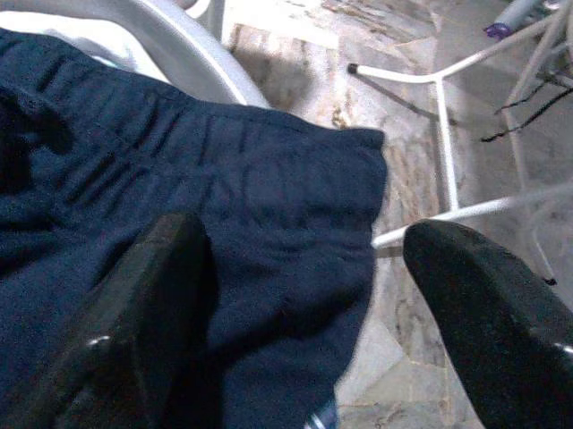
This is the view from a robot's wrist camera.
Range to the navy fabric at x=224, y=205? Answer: Maybe 115 mm.
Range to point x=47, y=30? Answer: Maybe 160 mm.
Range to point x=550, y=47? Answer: Maybe 755 mm.
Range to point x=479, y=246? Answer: Maybe 77 mm.
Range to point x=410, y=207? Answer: Maybe 925 mm.
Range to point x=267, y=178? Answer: Maybe 118 mm.
